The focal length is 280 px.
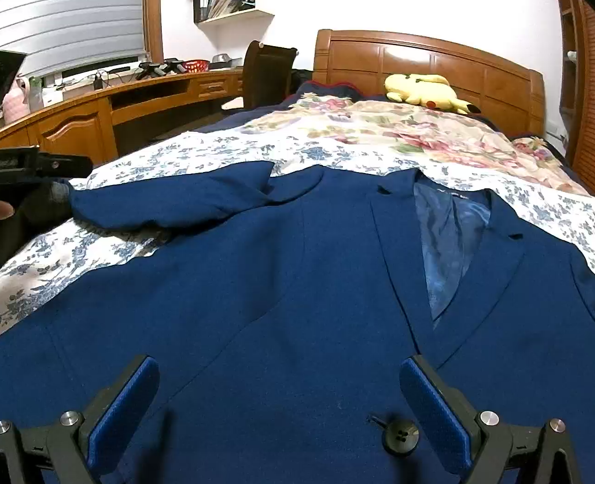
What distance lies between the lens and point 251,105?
3.819 feet

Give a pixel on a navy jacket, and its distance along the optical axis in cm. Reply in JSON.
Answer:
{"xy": [282, 294], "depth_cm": 18.2}

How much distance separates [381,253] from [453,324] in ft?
0.283

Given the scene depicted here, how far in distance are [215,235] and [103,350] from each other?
13.1 cm

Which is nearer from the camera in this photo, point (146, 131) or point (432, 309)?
point (432, 309)

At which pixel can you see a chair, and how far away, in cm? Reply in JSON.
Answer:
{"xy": [268, 71], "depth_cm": 116.2}

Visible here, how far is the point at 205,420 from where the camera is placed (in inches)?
4.17

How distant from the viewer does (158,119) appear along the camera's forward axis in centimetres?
122.0

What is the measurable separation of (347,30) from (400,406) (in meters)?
1.841

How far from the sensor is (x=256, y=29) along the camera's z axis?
1.526 meters

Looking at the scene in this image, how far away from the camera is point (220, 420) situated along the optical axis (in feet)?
0.351

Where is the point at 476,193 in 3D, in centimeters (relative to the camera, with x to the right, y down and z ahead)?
(25.5, -7.6, 34.4)

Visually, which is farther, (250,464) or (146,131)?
(146,131)

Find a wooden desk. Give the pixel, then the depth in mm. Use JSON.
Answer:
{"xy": [88, 117], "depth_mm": 849}

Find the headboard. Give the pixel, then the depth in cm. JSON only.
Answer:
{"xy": [420, 57], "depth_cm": 128.2}

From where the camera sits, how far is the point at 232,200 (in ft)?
0.913

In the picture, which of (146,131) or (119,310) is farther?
(146,131)

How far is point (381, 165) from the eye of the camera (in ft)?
1.470

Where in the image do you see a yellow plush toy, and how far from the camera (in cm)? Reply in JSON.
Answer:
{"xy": [425, 90], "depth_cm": 126.2}

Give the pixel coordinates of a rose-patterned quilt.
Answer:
(374,128)

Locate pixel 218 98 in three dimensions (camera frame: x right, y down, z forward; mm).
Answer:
(-449, -865, 1492)

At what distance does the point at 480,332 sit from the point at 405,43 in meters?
1.737

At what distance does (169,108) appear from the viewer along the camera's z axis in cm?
123.6
